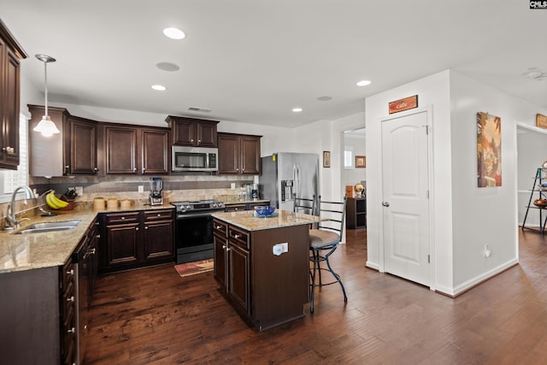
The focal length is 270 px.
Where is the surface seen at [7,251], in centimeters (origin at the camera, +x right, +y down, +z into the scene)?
(-162, 42, 161)

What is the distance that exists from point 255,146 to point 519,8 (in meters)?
4.10

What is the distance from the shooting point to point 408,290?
309 cm

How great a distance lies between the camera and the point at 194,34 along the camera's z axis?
7.11 ft

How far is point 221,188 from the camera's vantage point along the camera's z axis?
5.30 metres

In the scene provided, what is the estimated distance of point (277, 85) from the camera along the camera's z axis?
3.39 meters

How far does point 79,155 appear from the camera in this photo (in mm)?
3752

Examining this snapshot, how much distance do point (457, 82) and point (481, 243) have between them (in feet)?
6.50

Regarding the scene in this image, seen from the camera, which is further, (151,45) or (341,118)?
(341,118)

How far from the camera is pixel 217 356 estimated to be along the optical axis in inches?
77.0

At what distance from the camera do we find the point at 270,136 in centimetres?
597

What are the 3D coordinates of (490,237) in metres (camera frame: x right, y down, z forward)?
(2.81, 0.71, 3.44)

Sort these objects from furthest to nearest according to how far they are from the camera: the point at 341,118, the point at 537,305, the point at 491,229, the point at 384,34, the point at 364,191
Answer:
the point at 364,191, the point at 341,118, the point at 491,229, the point at 537,305, the point at 384,34

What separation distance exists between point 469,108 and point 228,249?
3.23 meters

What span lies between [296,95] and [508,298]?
3.45 metres

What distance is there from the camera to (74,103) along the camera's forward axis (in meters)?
4.03

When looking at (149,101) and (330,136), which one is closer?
(149,101)

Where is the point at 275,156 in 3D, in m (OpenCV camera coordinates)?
(0.04, -0.48, 5.00)

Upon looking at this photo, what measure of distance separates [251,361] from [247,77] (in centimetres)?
278

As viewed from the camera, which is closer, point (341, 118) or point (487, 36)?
point (487, 36)

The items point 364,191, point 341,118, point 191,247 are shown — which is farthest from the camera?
point 364,191

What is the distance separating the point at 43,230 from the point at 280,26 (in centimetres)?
281

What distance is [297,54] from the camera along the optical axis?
2.54 metres
